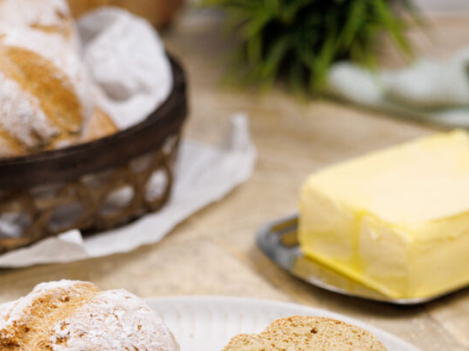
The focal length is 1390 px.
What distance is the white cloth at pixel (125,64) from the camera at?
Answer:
76.6 centimetres.
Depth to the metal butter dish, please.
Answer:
69.3 centimetres.
